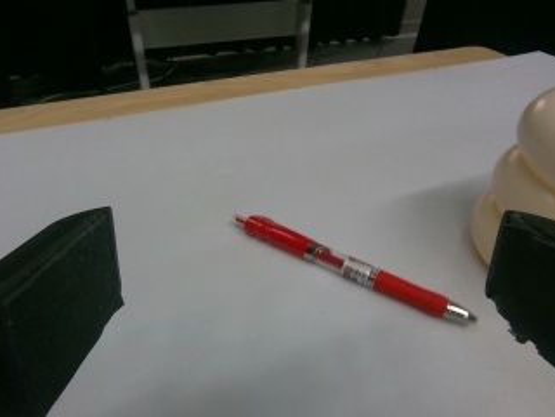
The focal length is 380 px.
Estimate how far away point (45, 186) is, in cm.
27.6
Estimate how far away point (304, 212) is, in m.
0.264
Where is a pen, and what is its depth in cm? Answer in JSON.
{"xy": [267, 230], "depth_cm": 23.7}
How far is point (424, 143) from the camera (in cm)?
34.0
